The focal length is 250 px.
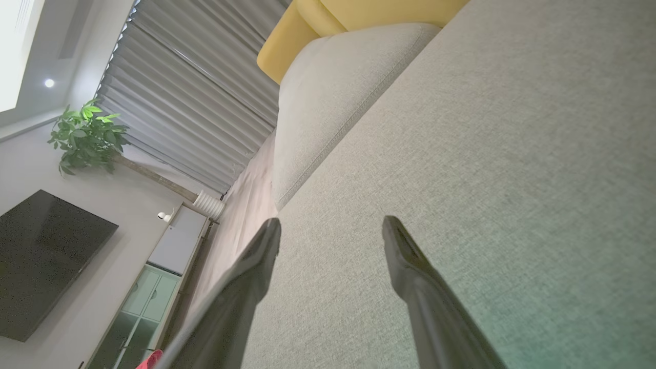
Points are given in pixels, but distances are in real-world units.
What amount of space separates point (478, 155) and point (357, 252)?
4.49 inches

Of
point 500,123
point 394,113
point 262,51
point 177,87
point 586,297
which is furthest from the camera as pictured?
point 177,87

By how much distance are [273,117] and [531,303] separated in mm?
3793

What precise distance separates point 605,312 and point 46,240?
3.069 m

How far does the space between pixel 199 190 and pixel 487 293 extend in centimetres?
410.6

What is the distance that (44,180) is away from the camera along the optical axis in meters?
2.335

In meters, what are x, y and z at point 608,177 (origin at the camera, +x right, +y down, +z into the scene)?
(0.130, -0.013, 0.111)

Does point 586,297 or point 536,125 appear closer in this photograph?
point 586,297

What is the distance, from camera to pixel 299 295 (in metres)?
0.243

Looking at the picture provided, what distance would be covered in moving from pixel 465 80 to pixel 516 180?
0.417 ft

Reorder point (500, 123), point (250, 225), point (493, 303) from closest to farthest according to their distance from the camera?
point (493, 303)
point (500, 123)
point (250, 225)

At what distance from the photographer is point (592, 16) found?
0.156m

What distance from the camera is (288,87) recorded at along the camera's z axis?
152.5 cm

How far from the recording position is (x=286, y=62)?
2.495 meters

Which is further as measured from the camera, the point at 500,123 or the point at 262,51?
the point at 262,51

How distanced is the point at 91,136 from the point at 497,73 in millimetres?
3707

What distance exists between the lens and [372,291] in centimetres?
18.0

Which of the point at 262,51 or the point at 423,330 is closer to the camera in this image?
the point at 423,330

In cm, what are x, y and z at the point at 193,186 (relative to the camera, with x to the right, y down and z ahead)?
(-200.3, -27.5, 374.4)

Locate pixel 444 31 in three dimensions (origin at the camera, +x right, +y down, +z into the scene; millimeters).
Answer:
(157, -236, 334)

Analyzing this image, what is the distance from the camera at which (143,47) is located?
2.960 metres

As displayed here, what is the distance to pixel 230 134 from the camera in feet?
11.943

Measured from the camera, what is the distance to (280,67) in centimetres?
252.6
